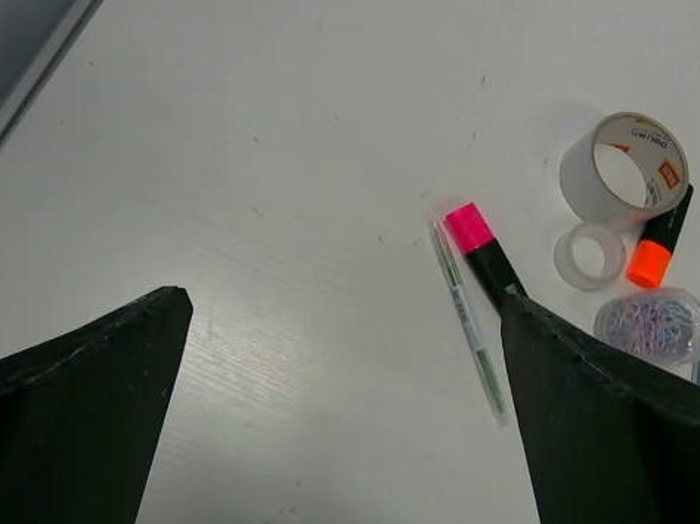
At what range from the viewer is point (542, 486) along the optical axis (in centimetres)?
11.5

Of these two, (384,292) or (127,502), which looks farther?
(384,292)

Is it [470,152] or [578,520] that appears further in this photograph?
[470,152]

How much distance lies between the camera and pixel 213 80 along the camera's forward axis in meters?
0.430

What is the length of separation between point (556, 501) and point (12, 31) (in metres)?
0.482

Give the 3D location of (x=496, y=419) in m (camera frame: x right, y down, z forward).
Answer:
(0.101, 0.109, 0.401)

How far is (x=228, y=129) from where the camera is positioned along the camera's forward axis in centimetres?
42.2

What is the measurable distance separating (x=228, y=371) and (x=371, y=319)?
101mm

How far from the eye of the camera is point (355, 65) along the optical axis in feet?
1.492

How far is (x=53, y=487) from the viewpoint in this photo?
91 millimetres

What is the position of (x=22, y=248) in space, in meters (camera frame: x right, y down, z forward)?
(-0.210, -0.009, 0.376)

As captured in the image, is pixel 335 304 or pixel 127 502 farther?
pixel 335 304

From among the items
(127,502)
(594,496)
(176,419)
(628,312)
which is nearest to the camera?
(594,496)

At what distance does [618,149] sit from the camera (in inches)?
18.91

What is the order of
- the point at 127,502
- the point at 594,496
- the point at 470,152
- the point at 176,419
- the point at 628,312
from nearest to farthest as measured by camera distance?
the point at 594,496, the point at 127,502, the point at 176,419, the point at 628,312, the point at 470,152

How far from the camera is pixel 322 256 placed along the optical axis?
40.9cm

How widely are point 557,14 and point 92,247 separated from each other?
0.432m

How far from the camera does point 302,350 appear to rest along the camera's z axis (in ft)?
1.280

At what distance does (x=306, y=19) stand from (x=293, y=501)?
355 mm

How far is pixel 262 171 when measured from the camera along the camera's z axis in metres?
0.418

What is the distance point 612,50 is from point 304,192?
314 mm

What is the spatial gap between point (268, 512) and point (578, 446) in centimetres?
30.5

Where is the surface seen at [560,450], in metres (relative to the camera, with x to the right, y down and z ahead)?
(0.038, 0.034, 0.104)
